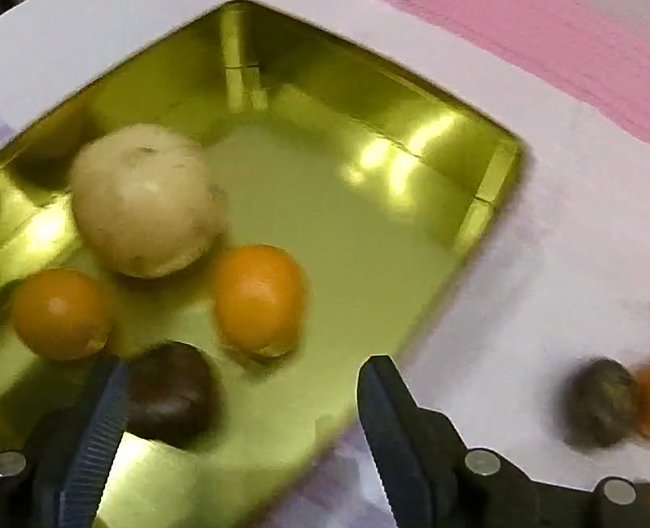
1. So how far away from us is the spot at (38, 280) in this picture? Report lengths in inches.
6.4 in
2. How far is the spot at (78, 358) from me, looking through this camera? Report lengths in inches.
6.8 in
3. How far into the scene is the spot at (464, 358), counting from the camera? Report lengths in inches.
7.7 in
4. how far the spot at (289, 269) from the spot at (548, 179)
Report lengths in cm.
15.8 cm
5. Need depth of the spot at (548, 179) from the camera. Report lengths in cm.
24.7 cm
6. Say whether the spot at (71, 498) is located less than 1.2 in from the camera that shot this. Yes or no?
No
